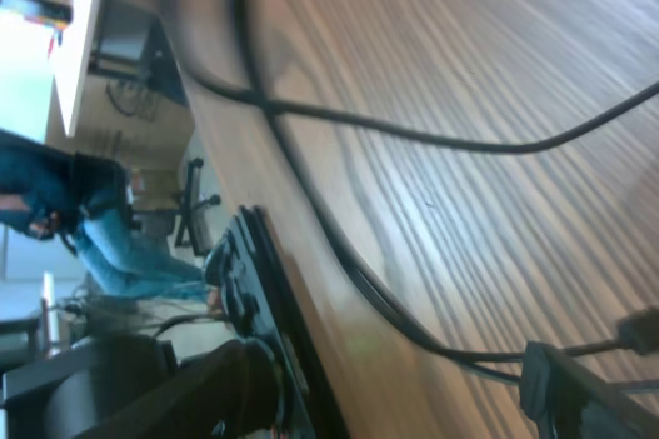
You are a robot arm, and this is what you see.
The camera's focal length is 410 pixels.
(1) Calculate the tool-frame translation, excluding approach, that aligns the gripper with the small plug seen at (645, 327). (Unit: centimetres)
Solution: You'd move 9.9 cm to the right and 3.5 cm down.
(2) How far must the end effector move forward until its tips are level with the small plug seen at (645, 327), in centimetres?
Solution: 5.3 cm.
